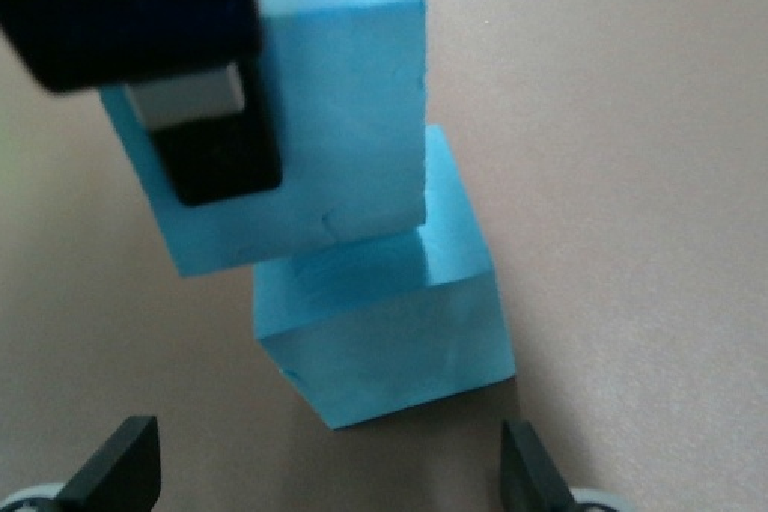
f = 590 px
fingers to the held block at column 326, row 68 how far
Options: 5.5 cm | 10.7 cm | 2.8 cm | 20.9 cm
10.7 cm
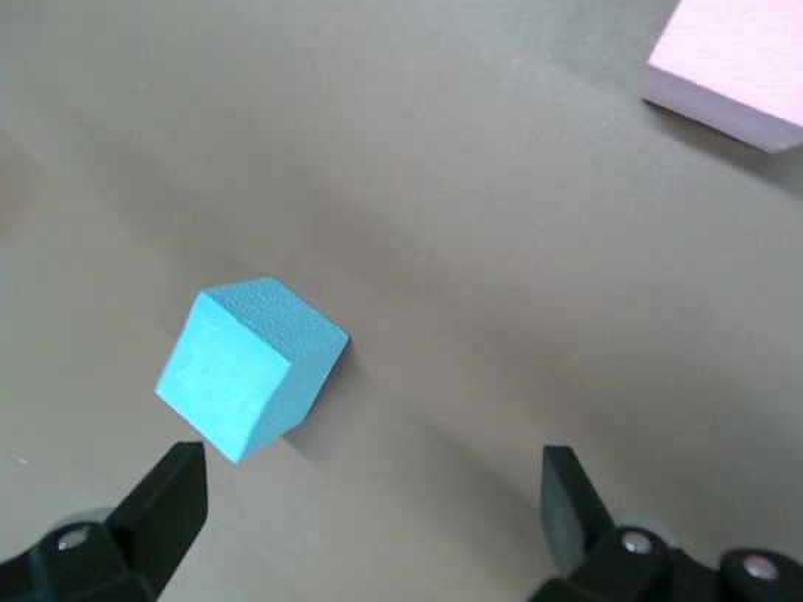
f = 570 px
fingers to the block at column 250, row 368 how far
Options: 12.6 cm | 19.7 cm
12.6 cm
